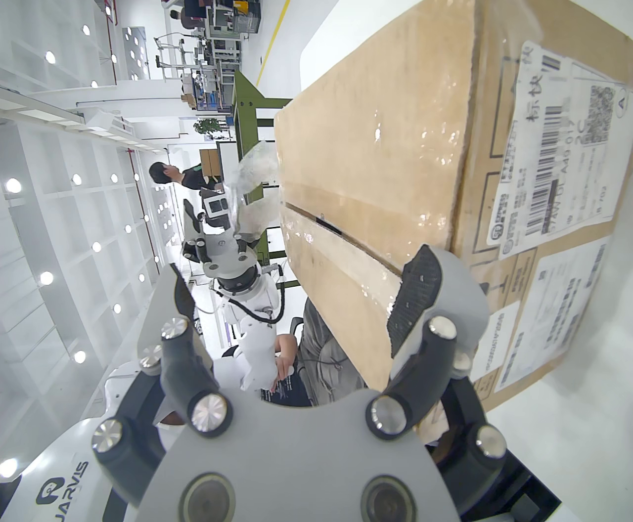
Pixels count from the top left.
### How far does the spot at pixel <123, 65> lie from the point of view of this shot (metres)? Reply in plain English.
Estimated at 4.74 metres.

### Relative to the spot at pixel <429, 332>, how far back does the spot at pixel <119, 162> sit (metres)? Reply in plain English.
by 5.63 metres

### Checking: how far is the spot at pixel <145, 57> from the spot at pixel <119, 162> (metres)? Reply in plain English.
approx 2.52 metres

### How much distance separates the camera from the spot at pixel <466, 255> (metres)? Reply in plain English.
It's roughly 0.09 metres from the lens.

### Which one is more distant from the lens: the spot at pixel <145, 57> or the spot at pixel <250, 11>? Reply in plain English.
That would be the spot at pixel <145, 57>.

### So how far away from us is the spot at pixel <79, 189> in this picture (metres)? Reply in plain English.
Close to 4.49 metres.

